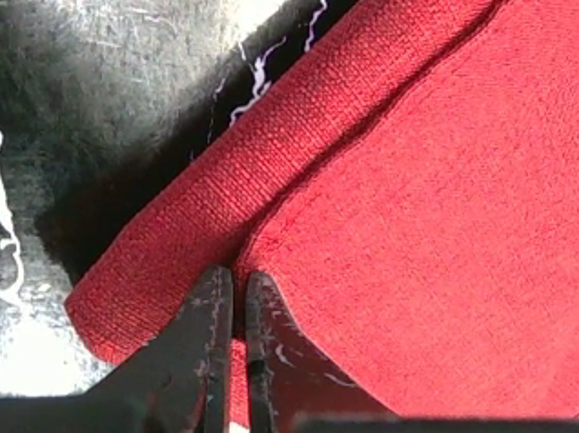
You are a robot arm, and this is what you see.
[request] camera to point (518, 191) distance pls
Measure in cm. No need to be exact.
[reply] Estimated at 19 centimetres.
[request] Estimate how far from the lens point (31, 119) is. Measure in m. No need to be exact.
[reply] 0.13 metres or so.
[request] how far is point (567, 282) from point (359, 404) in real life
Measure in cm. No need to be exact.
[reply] Roughly 17 centimetres.
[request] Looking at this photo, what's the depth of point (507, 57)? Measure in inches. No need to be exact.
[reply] Estimated at 6 inches.
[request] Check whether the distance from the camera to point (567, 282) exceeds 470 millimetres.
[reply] no
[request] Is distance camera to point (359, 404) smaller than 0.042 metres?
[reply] no
